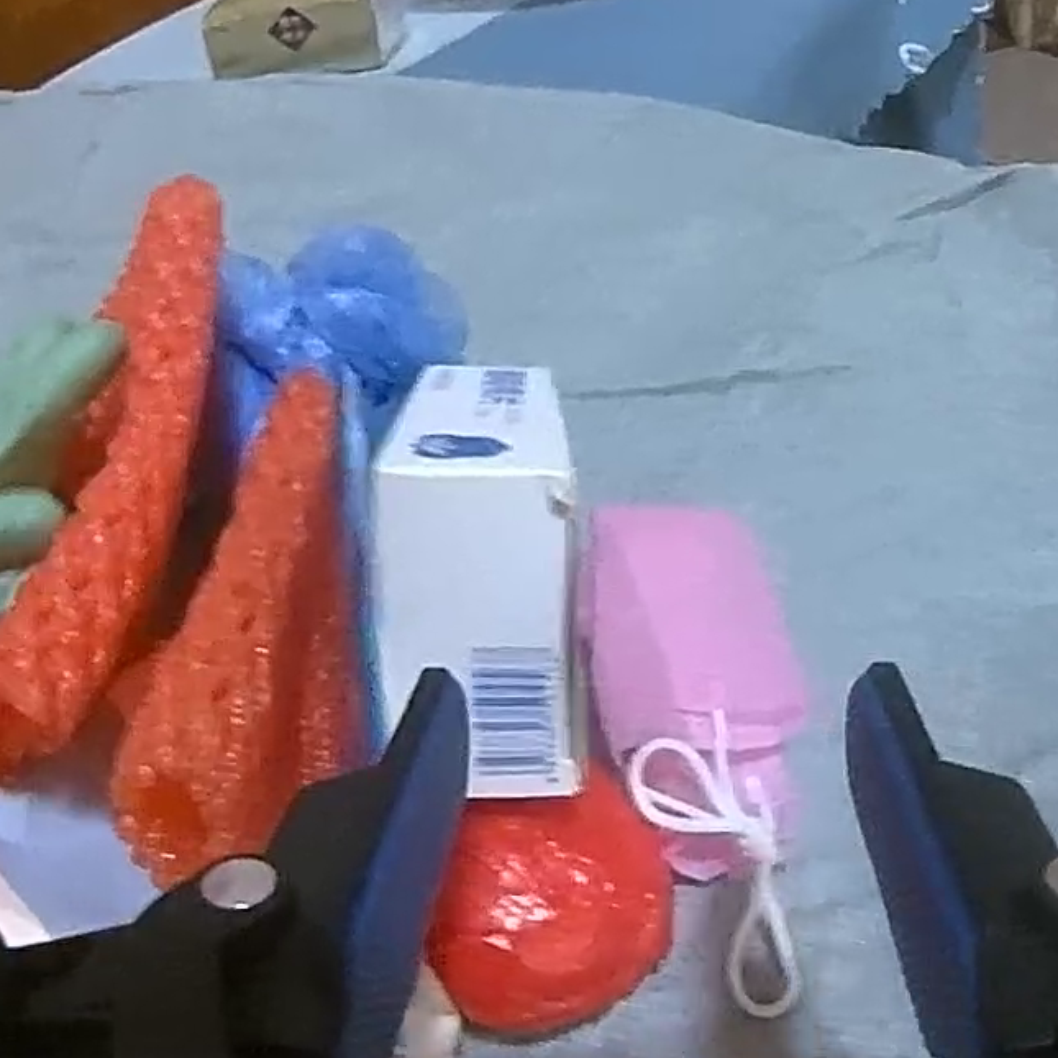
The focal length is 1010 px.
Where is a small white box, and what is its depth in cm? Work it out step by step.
Pixel: (469, 471)
Endpoints: (375, 586), (571, 577)
Size in pixels = √((571 - 375)² + (586 - 577)²) = 196 px
Physical size ≈ 3.0 cm
Depth = focal length × physical size / size in pixels = 1010 × 3.0 / 196 = 15.5 cm
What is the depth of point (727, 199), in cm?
40.4
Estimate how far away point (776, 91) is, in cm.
56.7
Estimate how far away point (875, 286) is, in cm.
35.0
